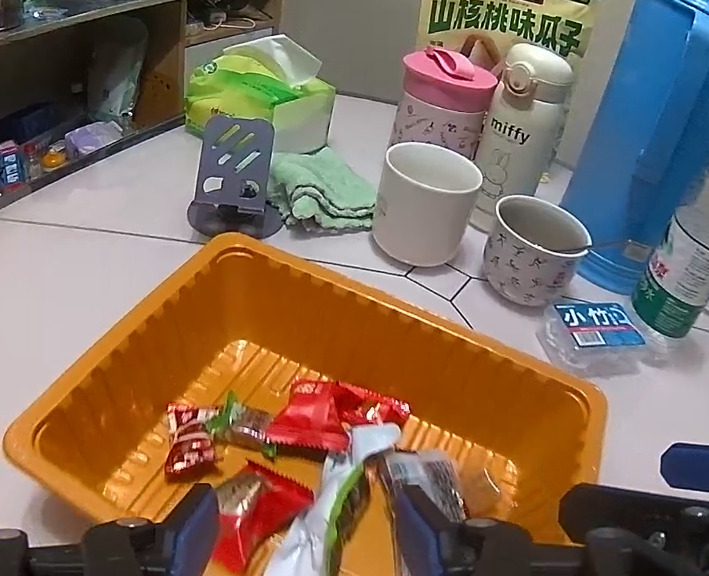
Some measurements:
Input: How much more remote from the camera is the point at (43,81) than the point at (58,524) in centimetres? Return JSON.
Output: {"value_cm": 92.0}
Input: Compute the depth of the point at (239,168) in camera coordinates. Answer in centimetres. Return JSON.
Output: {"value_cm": 47.4}
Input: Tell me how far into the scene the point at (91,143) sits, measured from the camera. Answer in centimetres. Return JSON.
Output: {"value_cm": 108.8}
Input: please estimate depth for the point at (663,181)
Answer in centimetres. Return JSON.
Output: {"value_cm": 45.9}
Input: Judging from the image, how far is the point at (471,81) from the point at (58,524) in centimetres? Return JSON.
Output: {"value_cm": 49.1}
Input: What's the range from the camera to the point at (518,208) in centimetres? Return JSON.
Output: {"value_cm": 50.4}
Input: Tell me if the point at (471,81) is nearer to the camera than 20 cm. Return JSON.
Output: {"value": false}
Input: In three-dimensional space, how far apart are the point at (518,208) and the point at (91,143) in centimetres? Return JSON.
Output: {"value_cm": 92.3}
